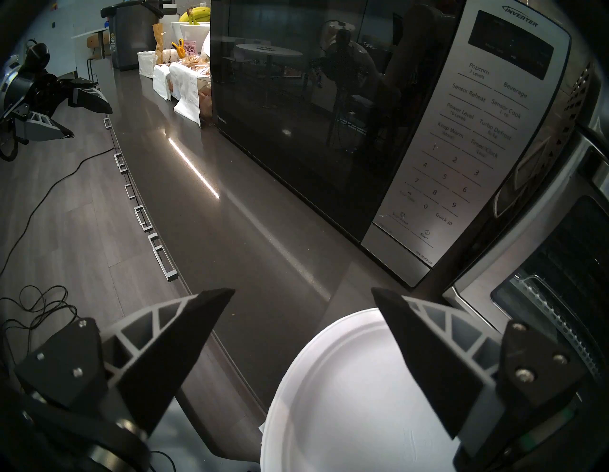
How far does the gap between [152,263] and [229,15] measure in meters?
1.205

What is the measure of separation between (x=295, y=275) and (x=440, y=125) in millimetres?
210

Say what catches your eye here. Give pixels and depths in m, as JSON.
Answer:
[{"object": "silver keypad", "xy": [462, 148], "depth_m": 0.173}, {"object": "plate", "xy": [346, 395], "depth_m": 0.188}]

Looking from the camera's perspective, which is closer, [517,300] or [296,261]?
[517,300]

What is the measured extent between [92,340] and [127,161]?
17.55 inches

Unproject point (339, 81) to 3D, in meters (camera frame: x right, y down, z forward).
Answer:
(0.041, -0.160, 0.234)

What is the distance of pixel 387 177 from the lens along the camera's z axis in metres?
0.237

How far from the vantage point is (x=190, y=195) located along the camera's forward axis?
345 millimetres

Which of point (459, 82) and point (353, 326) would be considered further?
point (353, 326)

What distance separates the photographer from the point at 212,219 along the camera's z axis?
1.037ft

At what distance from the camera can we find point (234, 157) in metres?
0.439

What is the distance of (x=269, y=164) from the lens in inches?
15.49

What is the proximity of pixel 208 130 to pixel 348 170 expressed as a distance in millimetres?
382

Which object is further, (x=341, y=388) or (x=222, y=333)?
(x=222, y=333)

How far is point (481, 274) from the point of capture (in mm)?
200

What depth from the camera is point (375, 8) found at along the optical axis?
0.172 meters

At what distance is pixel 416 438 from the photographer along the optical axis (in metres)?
0.166

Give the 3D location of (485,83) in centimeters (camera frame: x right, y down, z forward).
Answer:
(13.6, -10.9, 14.0)
